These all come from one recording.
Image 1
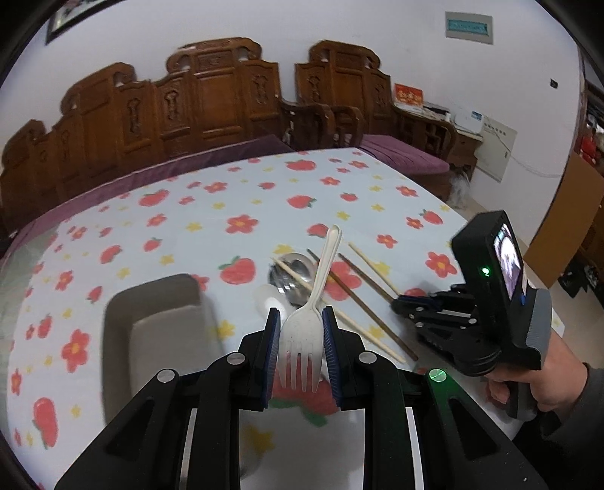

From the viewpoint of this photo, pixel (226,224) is 38.1 centimeters away.
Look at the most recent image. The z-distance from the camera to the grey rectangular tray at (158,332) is 22.5 centimeters.
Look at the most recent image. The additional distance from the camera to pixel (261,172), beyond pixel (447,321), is 37.0 centimeters.
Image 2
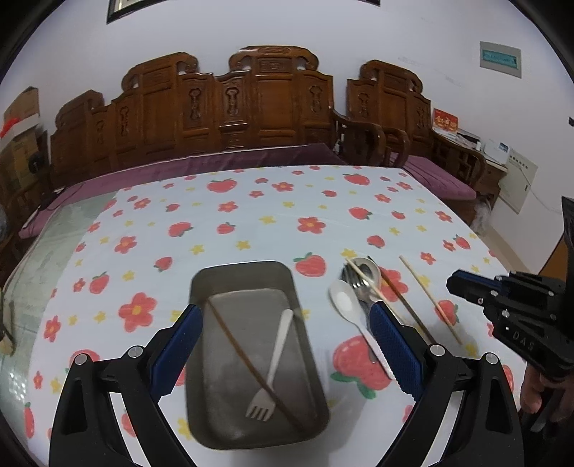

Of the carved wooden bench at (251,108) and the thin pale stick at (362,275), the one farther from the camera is the carved wooden bench.
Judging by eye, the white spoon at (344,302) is 28.8 centimeters from the camera.
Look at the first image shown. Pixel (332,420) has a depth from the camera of 17.2 centimeters.
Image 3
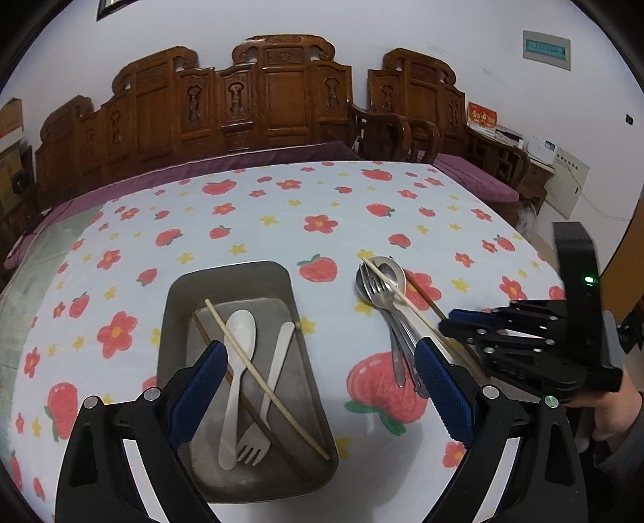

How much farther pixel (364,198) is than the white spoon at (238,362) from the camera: 26.7 centimeters.
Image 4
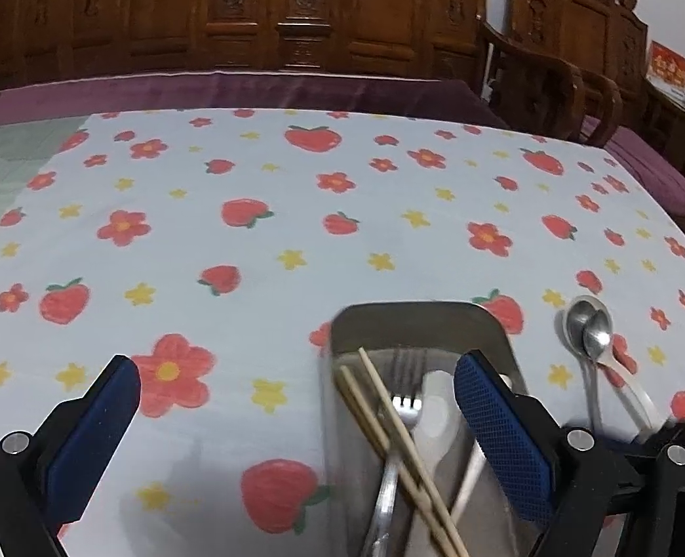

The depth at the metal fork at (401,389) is 27.2 centimeters.
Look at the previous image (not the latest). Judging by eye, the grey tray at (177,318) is 21.5 centimeters from the camera.
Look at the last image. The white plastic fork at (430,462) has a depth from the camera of 23.7 centimeters.
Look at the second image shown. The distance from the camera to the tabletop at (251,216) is 44.7 centimeters.
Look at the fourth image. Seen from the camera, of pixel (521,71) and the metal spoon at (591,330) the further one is pixel (521,71).
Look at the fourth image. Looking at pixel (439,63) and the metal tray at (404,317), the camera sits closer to the metal tray at (404,317).
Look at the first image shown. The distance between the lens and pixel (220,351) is 21.4 centimeters.
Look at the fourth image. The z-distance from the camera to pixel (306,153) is 50.4 centimeters.
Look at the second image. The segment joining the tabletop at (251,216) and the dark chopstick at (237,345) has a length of 27.4 centimeters.
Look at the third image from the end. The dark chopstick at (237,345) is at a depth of 24.0 centimeters.
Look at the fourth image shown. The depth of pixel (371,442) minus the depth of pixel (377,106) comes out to -69.6 centimeters.
